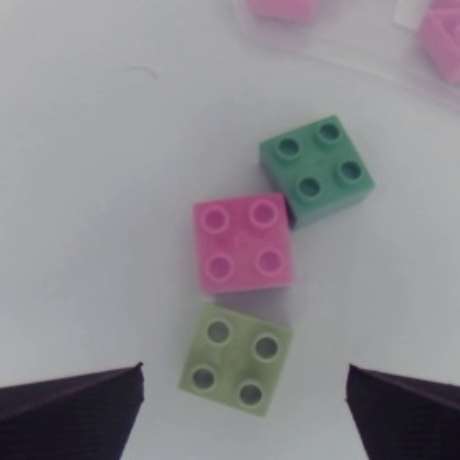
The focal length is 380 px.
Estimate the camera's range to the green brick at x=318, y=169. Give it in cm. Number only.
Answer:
12.6
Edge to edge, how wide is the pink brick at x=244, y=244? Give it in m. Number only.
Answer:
0.031
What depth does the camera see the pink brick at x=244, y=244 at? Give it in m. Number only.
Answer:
0.123
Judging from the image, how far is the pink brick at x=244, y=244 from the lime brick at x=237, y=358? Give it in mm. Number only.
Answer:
37
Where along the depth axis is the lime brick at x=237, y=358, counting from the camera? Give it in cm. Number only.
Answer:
12.1
